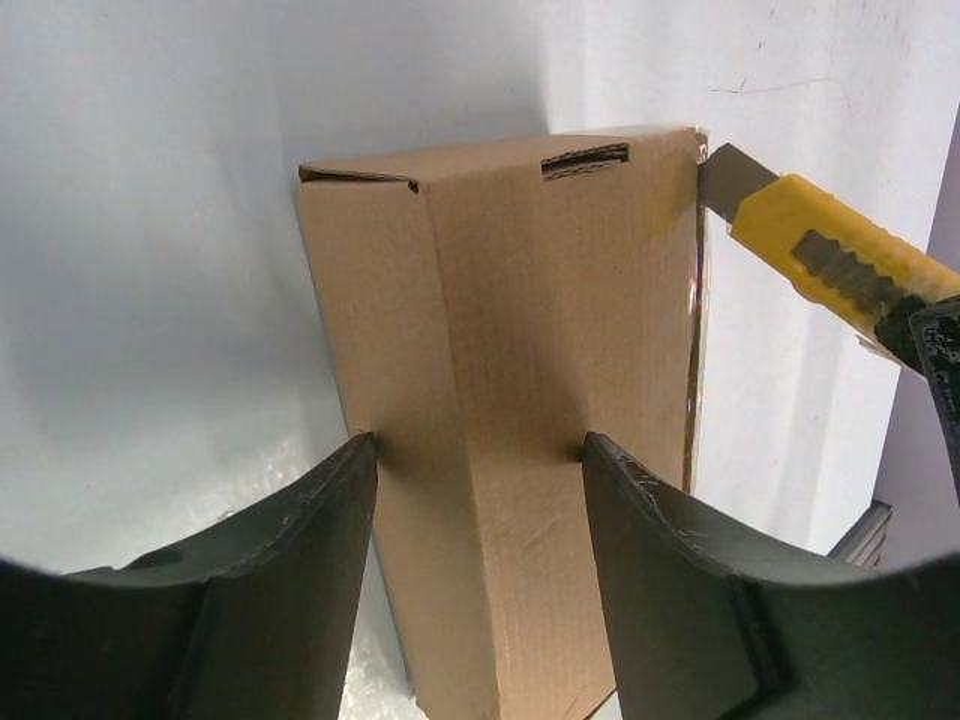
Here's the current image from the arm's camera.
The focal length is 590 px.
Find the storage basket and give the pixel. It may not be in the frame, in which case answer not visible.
not visible
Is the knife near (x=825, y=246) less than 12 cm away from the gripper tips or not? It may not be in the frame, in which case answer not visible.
Yes
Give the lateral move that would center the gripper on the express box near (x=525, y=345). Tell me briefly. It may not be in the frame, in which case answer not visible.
Probably 1.0 cm right.
